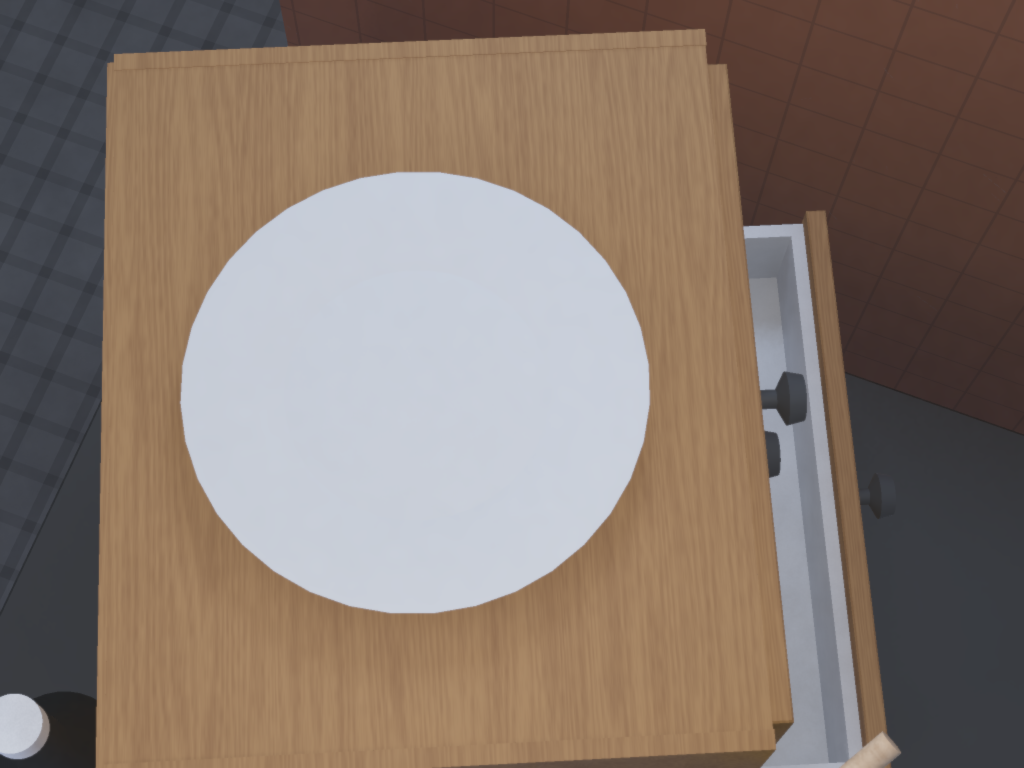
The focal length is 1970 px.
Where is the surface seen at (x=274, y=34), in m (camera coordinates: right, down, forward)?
(-0.259, -0.381, 2.141)

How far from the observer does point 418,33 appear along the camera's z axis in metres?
1.441

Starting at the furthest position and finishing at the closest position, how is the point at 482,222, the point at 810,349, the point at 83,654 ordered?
1. the point at 83,654
2. the point at 810,349
3. the point at 482,222

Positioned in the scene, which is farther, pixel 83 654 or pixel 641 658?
pixel 83 654

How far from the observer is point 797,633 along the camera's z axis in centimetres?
119.8

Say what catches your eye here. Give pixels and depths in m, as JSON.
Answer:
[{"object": "plate", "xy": [415, 392], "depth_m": 0.943}]

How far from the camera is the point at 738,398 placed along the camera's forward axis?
37.32 inches

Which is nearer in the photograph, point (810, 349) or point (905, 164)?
point (810, 349)

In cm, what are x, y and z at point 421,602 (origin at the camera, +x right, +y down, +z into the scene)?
(-4.1, 10.0, 89.6)

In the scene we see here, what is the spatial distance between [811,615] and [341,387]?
15.58 inches

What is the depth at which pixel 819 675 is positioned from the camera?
1.189m

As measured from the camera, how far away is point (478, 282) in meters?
0.962

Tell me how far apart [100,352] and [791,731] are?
1052mm

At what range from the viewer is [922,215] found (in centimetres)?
141.3

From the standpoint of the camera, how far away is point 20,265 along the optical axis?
6.714 feet

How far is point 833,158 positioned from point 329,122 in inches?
19.85

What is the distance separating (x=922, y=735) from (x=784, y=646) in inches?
16.03

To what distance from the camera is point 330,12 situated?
1.461 metres
